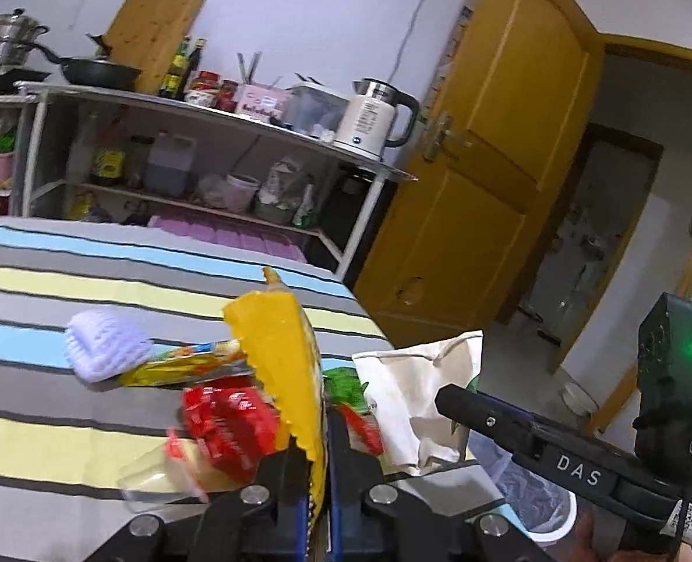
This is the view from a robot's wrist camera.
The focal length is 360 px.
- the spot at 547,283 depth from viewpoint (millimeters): 3104
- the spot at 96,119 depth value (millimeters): 891
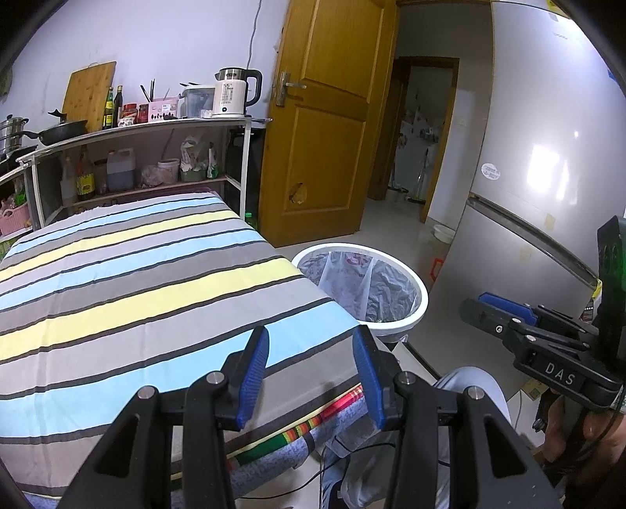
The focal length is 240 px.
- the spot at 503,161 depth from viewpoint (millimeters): 441
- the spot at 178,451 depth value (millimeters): 109
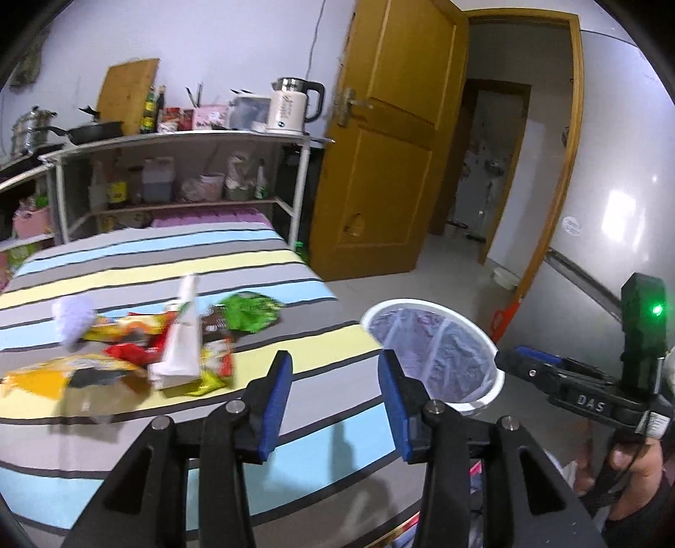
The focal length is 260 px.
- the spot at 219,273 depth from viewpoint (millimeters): 344
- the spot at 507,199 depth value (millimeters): 1945
